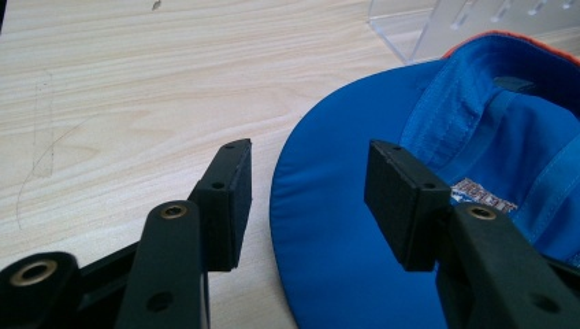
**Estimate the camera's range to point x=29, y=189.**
0.150 m.

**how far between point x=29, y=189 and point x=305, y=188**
0.140 m.

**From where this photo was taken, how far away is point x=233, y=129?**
0.182 m.

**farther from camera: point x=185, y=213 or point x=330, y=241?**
Point x=330, y=241.

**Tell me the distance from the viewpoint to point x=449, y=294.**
0.069 m.

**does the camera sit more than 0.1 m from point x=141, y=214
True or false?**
True.

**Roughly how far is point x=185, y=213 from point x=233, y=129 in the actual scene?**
0.115 m.

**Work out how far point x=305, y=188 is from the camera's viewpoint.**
0.139 m.

